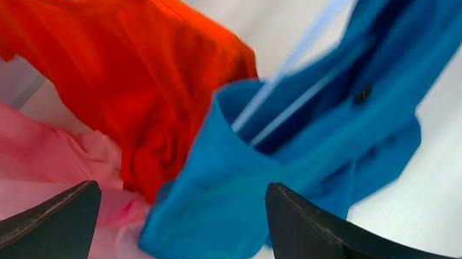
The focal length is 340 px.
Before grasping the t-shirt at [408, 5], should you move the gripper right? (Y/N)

Y

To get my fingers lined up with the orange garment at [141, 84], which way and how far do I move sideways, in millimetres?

68 millimetres to the left

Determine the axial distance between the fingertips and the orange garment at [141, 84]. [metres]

About 0.287 metres

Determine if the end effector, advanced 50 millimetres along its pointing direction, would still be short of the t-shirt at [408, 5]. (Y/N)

Y

